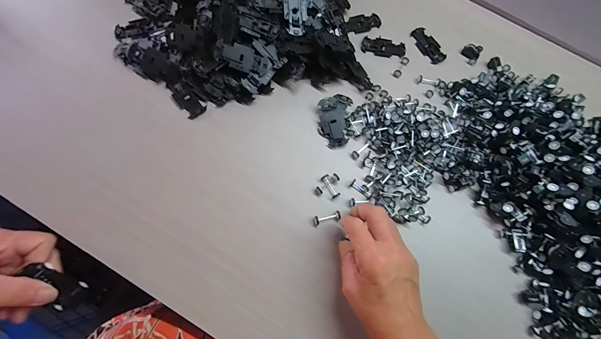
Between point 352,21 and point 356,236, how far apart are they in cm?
32.7

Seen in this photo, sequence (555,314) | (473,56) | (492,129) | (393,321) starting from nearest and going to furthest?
(393,321) → (555,314) → (492,129) → (473,56)

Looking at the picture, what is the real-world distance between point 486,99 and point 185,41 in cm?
41.5

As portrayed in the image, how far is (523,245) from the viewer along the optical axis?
1.059ft

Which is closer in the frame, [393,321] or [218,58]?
[393,321]

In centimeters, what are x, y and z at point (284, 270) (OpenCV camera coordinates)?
(-1.8, 11.6, 31.1)

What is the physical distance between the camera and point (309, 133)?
0.357 meters

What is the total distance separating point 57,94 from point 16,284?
317 mm

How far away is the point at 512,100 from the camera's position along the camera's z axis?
1.231 ft

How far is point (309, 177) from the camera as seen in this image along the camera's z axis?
0.341 m

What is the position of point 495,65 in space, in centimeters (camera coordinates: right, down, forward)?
(29.0, -15.4, 40.3)

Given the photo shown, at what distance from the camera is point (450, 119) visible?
0.376 m

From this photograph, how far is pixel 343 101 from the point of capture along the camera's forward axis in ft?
1.211

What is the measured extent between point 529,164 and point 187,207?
420 mm

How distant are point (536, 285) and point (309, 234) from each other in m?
0.269

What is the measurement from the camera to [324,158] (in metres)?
0.348

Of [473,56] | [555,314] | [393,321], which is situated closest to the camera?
[393,321]

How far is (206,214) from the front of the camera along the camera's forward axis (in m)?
0.335

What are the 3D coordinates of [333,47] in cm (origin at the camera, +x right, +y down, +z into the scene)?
(4.2, -15.5, 34.6)

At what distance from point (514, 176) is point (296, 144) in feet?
0.889

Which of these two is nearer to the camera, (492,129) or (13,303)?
(13,303)

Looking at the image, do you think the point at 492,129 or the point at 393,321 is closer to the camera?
the point at 393,321

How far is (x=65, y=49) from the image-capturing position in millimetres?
410
